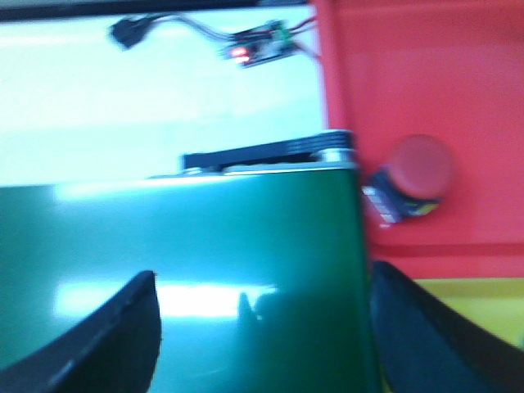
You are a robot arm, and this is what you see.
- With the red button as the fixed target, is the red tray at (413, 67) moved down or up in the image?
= down
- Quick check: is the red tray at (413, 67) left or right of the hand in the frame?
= right
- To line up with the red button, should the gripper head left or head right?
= right
